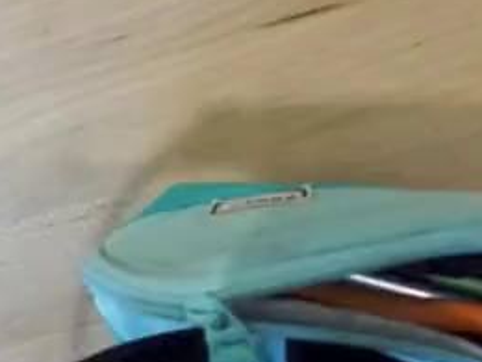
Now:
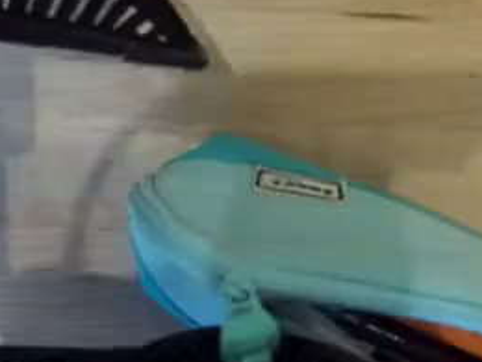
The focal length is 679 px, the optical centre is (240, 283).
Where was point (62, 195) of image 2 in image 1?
[33, 303]
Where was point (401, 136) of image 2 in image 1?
[364, 131]
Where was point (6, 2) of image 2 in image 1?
moved
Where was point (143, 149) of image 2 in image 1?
[100, 230]
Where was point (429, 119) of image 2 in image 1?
[388, 104]
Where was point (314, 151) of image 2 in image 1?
[276, 176]
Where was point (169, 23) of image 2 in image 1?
moved
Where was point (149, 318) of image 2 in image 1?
out of view
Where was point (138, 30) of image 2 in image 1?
moved
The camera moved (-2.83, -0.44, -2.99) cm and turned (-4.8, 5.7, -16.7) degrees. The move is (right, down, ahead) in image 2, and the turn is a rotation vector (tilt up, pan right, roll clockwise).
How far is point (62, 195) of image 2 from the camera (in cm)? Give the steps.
Match in image 1: (33, 303)
Lens distortion: small
Corrected for the turn = (33, 303) rotated by (4.8, -5.7, 16.7) degrees = (-32, 174)
Disparity in x = -32 − 62 = -94 px
Pixels from centre = -32 − 240 = -272 px
Depth = (focal length × move right − pixels from centre × move ahead) / disparity = (679 × (-2.83) − (-272) × (-2.99)) / (-94) = (-1921.57 − 813.28) / (-94) = -2734.85 / (-94) = 29.1 cm
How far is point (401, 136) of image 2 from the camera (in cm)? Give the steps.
Match in image 1: (364, 131)
Lens distortion: small
Corrected for the turn = (364, 131) rotated by (4.8, -5.7, 16.7) degrees = (345, 107)
Disparity in x = 345 − 401 = -56 px
Pixels from centre = 345 − 240 = 105 px
Depth = (focal length × move right − pixels from centre × move ahead) / disparity = (679 × (-2.83) − 105 × (-2.99)) / (-56) = (-1921.57 − (-313.95)) / (-56) = -1607.62 / (-56) = 28.7 cm
